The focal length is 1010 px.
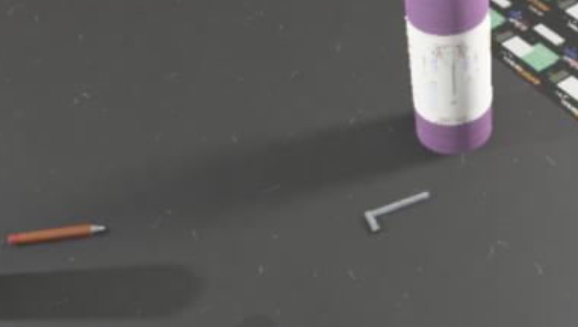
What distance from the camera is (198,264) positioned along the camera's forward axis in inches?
37.85

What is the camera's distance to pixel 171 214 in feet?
3.326

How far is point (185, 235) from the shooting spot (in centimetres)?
99.1

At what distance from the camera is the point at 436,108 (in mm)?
974

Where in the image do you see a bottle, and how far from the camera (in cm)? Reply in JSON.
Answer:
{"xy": [448, 21], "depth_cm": 89.6}

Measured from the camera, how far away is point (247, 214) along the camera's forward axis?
99.8cm

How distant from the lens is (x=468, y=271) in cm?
90.5
